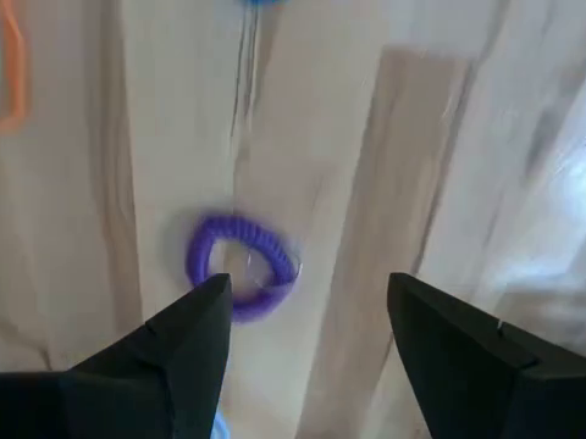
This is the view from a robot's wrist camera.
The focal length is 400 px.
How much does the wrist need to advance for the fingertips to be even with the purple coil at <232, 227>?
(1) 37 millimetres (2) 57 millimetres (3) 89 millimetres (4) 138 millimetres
2
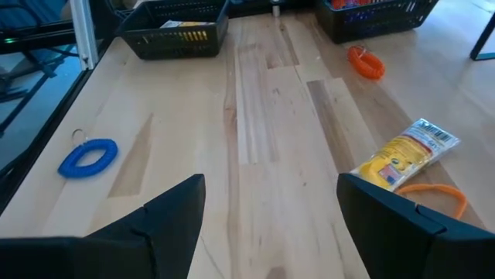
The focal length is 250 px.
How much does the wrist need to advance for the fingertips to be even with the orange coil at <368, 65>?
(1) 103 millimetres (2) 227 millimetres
2
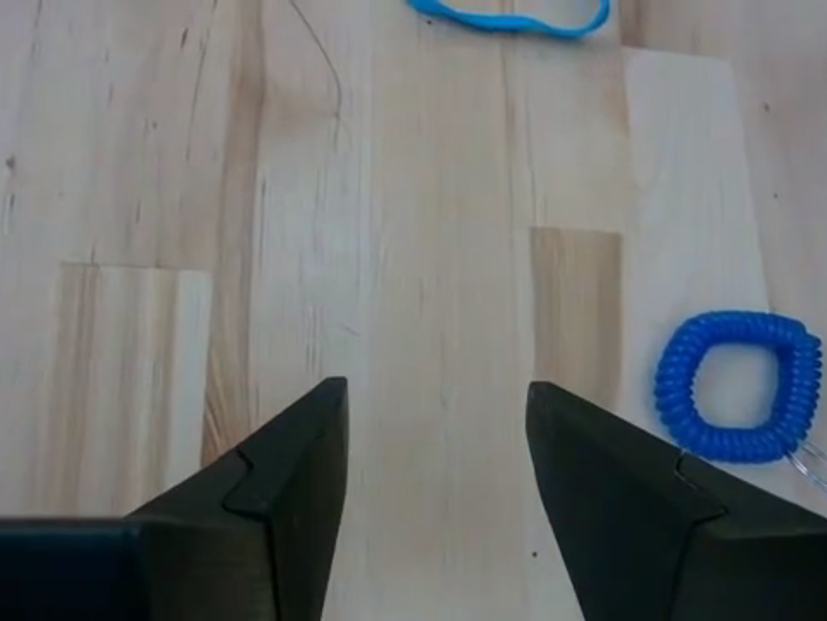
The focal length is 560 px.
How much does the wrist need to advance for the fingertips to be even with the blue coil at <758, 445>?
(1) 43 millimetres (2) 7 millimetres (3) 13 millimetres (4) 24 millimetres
1
